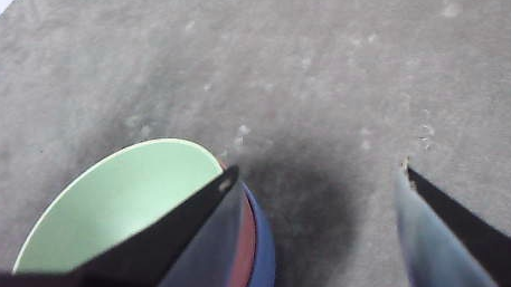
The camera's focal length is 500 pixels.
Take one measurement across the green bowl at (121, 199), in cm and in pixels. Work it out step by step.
Real size: about 13.7 cm
Opposite edges: (16, 260), (201, 146)
Size in pixels = sqrt((201 - 16)^2 + (260 - 146)^2) = 217 px
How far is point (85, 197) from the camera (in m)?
0.355
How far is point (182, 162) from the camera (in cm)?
35.3
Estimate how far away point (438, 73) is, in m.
0.424
